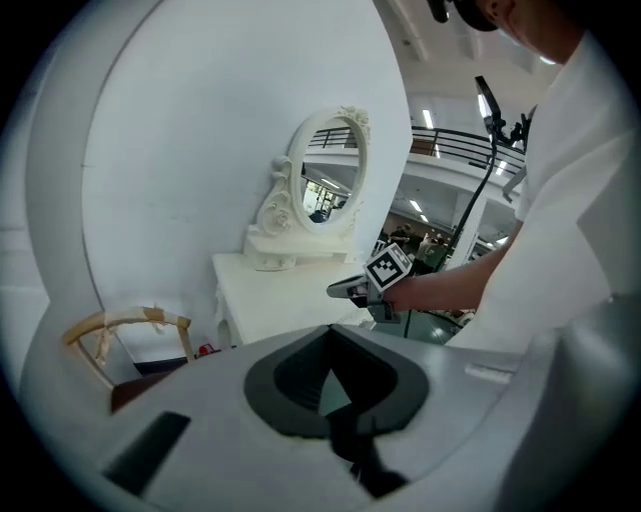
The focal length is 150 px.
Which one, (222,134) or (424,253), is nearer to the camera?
(222,134)

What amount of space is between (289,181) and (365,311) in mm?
713

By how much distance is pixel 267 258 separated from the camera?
53.3 centimetres

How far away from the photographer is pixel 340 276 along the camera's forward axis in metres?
0.744

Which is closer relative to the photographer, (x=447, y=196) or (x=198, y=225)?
(x=198, y=225)

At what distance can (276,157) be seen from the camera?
0.536m

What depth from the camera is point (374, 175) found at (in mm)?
979

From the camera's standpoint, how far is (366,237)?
1278 millimetres

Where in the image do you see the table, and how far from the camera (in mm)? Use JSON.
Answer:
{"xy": [280, 290], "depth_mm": 483}

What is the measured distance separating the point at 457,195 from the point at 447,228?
2.897 metres

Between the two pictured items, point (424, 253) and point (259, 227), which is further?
point (424, 253)

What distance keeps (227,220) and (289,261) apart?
0.298 m

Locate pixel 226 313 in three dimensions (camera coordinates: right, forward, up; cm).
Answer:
(-37.0, 50.4, -22.4)

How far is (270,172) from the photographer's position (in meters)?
0.552

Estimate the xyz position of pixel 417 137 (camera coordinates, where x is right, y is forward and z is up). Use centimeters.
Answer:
(226.1, 271.9, 284.7)

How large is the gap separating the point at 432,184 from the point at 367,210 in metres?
3.146

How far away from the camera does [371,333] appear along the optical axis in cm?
9.4

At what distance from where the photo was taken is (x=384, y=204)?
50.58 inches
